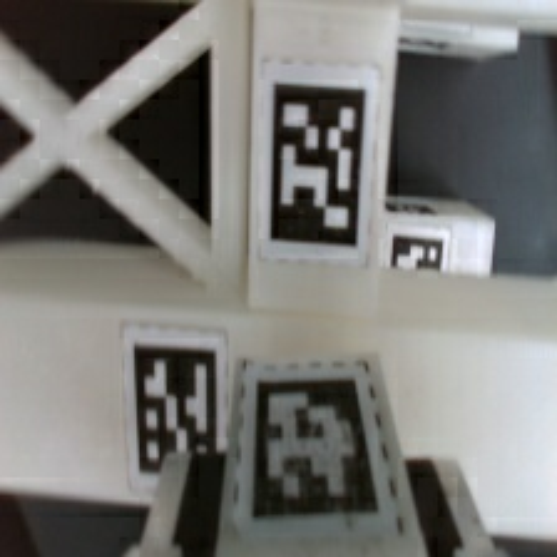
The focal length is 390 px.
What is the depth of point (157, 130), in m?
0.19
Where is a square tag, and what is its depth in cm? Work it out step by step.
Location: (317, 170)
Edge pixels: (262, 160), (372, 166)
Size in the image = √((372 - 262)² + (166 - 160)²) = 110 px
Physical size ≈ 2.6 cm
Depth = focal length × physical size / size in the image = 390 × 2.6 / 110 = 9.2 cm
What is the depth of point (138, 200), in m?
0.11
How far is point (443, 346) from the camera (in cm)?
9.9
